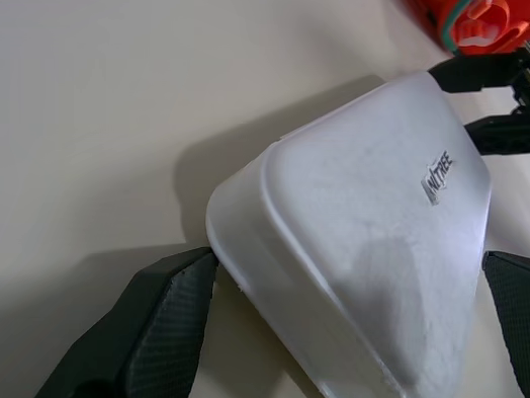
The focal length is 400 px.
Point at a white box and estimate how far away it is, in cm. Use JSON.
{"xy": [354, 247], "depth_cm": 9.4}
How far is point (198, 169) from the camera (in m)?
0.112
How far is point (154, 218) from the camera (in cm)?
9.8
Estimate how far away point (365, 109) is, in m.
0.130
